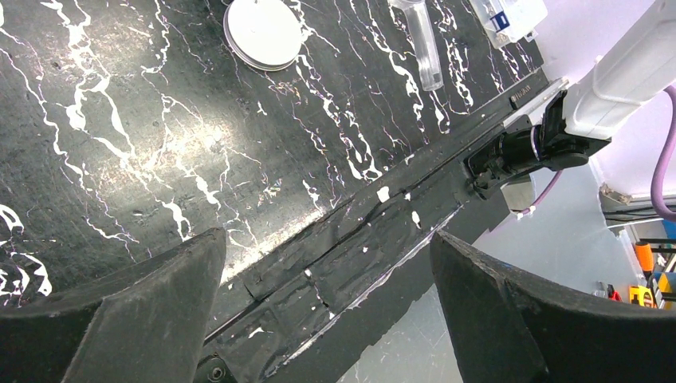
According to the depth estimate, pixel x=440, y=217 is 47.5 centimeters from the camera.
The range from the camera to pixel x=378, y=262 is 41.1 centimeters.
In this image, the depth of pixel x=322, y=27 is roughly 41.5 centimeters.
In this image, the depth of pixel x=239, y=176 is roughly 33.9 centimeters.
